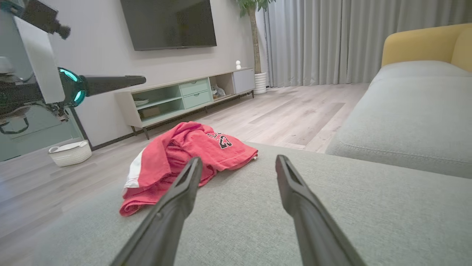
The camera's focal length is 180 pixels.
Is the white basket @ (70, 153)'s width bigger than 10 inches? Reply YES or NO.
NO.
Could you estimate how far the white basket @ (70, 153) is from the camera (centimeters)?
154.4 centimeters.
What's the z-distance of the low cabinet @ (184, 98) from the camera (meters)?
2.142 meters.
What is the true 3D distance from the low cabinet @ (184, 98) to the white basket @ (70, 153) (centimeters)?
120.6 centimeters.
